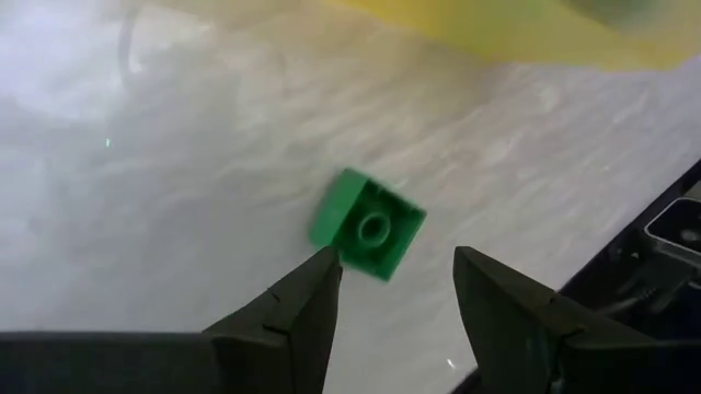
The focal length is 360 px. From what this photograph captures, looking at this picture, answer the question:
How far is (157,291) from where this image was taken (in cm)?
13.0

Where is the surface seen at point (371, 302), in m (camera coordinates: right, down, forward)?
(0.009, 0.050, 0.176)

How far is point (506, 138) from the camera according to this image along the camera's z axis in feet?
0.598

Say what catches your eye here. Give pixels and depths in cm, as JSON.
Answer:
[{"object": "small green cube", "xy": [368, 223], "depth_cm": 14.8}]

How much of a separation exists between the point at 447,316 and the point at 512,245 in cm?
5.7

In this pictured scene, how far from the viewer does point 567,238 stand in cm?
23.2

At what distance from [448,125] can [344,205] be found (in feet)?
0.211

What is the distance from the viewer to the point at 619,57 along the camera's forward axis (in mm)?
201

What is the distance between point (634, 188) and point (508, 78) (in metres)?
0.156

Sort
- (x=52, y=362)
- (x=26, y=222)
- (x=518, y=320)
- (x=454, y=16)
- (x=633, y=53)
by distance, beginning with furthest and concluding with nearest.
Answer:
(x=633, y=53) > (x=454, y=16) > (x=26, y=222) > (x=518, y=320) > (x=52, y=362)

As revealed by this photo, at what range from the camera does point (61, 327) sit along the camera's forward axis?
12.0 cm

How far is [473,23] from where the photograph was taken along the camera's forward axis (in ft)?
0.495

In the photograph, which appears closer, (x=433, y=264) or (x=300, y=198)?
(x=300, y=198)

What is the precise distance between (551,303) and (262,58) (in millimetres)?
112

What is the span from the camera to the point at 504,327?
7.3 centimetres

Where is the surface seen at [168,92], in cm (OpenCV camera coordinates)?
(-6.0, -3.5, 11.3)

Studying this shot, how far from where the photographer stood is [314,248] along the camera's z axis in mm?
153

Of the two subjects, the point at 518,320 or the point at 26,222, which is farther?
the point at 26,222
